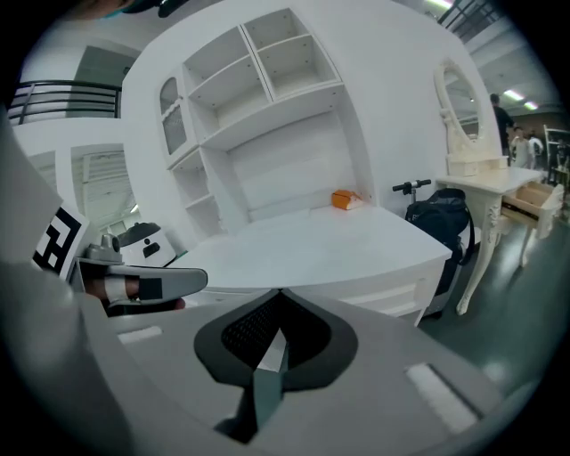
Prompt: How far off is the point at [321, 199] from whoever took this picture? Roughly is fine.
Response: About 72 centimetres.

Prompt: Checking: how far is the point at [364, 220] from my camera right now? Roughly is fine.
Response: It's about 40 centimetres away.

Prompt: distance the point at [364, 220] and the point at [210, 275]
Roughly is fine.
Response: Looks like 51 centimetres.

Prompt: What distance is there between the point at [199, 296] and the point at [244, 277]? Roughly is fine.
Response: Best guess: 18 centimetres.

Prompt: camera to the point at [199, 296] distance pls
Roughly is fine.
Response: That's 33 centimetres.

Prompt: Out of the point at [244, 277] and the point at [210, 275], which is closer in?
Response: The point at [244, 277] is the nearer one.

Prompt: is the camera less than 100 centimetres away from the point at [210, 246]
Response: yes

